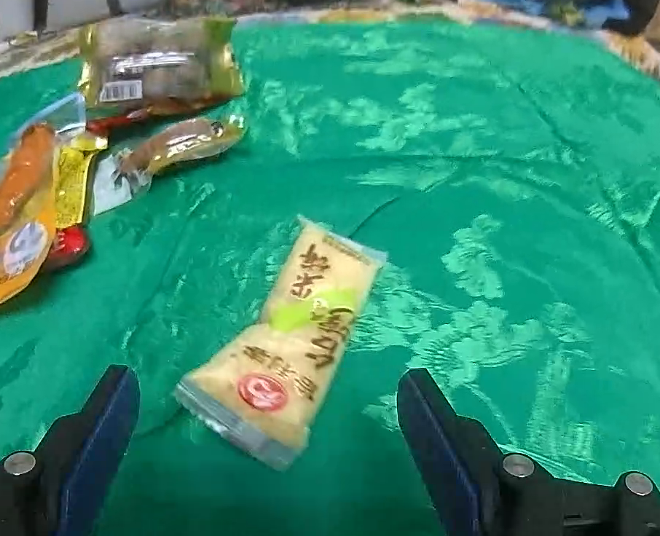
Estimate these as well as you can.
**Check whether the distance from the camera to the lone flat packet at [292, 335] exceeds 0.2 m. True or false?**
false

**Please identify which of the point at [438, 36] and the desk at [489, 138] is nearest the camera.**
the desk at [489, 138]

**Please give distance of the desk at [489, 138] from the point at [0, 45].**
about 1.362 m

